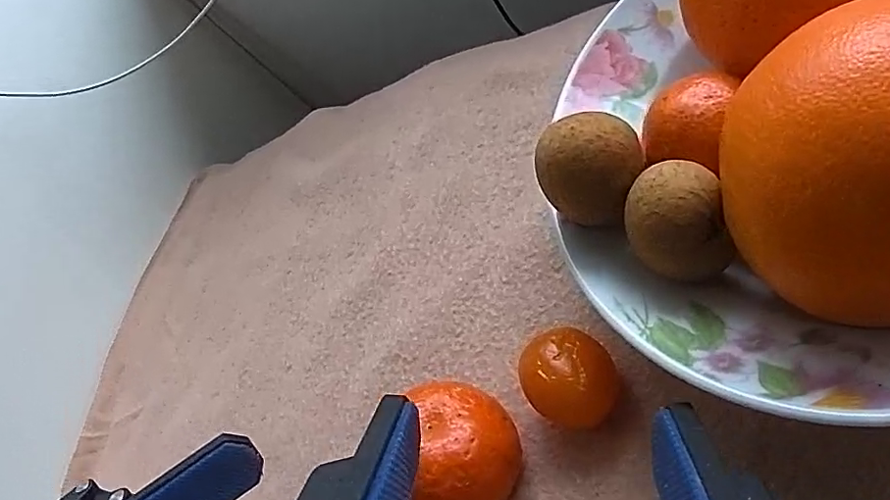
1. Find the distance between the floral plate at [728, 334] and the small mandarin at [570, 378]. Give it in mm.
42 millimetres
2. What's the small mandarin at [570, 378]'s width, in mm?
28 millimetres
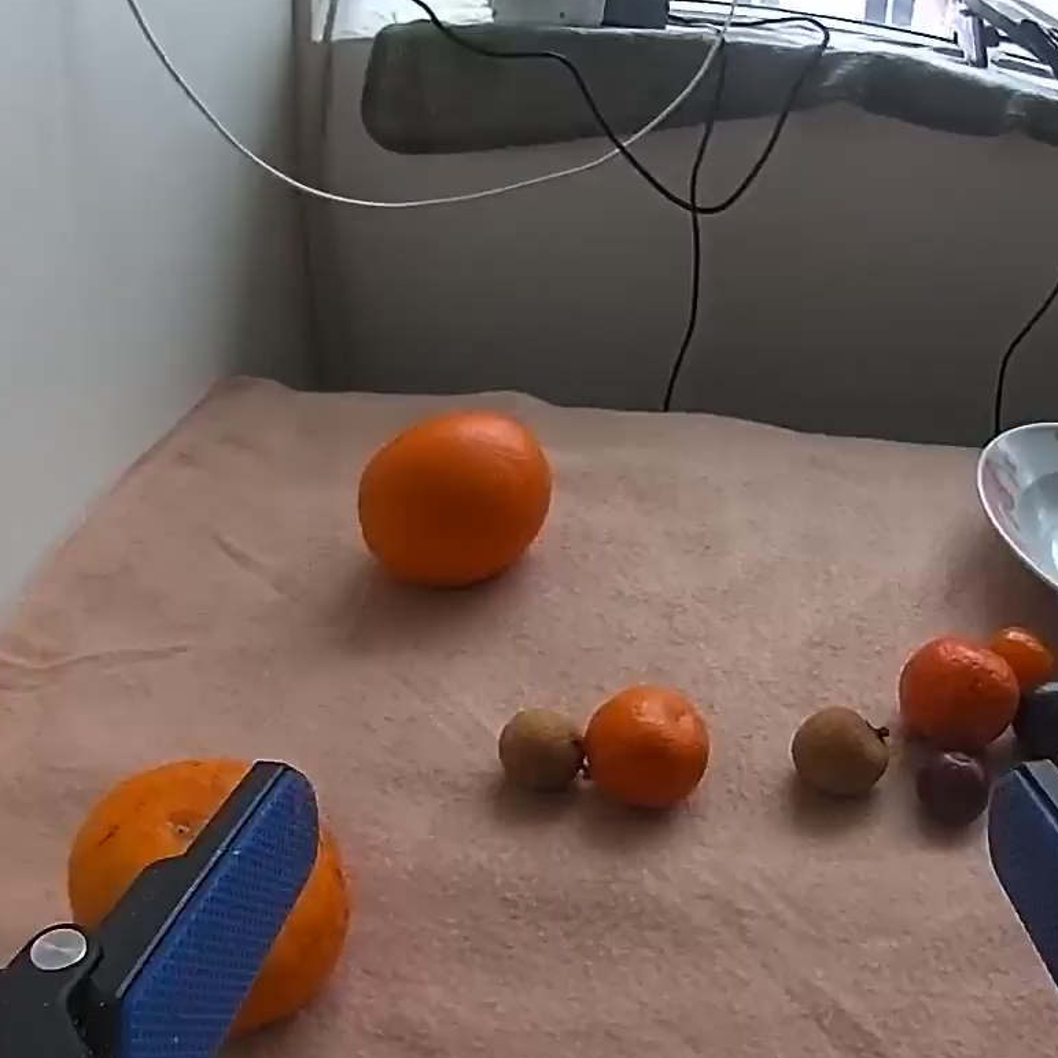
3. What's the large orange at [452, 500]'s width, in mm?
72 millimetres
